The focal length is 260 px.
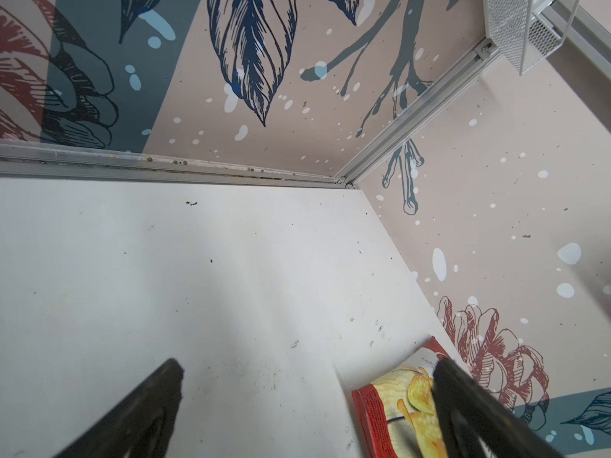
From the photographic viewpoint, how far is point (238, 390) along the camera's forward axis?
20.6 centimetres

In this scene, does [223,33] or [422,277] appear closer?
[223,33]

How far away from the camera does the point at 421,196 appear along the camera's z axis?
22.45 inches

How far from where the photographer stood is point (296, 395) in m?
0.236

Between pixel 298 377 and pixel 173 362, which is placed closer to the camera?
pixel 173 362

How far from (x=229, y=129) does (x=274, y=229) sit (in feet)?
0.469

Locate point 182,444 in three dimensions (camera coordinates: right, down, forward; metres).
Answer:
(-0.079, 0.129, 0.167)

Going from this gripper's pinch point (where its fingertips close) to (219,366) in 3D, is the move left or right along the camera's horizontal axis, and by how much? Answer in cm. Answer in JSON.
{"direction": "left", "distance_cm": 6.7}

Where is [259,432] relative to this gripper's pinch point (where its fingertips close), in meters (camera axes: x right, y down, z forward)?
(-0.035, 0.097, 0.106)

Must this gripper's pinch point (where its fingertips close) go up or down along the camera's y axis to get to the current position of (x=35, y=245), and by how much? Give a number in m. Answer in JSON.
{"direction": "up", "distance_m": 0.039}

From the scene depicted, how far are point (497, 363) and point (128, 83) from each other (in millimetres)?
717

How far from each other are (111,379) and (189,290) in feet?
0.240

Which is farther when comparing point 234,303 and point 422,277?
point 422,277

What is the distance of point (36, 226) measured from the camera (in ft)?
0.561

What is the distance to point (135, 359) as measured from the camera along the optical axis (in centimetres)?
17.2

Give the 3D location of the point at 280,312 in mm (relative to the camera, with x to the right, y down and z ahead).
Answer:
(-26, 81, 270)

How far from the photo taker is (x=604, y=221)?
414 mm

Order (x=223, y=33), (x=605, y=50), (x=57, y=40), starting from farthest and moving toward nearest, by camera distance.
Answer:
(x=605, y=50) > (x=223, y=33) > (x=57, y=40)

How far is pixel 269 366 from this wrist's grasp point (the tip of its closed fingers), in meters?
0.156

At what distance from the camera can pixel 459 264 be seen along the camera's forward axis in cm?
53.9

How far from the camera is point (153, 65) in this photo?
23.4 cm

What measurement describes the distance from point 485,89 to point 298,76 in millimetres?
389

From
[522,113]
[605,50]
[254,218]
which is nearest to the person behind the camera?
[254,218]

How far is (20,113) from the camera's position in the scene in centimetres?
21.3

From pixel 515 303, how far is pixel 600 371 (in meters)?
0.142

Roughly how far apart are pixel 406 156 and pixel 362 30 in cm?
31.8

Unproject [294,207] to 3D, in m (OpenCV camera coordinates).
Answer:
(-0.016, -0.031, 0.383)
